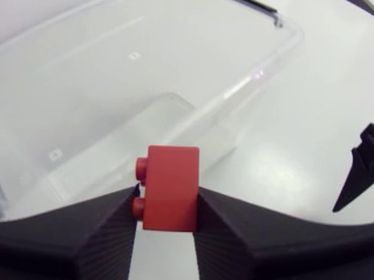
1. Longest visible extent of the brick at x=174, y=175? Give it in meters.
close to 0.034 m
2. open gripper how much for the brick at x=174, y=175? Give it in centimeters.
2.2 cm or so.
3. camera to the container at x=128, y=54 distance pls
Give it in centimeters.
Close to 31.3 cm.
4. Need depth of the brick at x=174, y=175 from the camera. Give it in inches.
Depth: 4.0 in.
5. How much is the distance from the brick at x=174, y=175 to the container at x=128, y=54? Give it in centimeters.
23.9 cm or so.
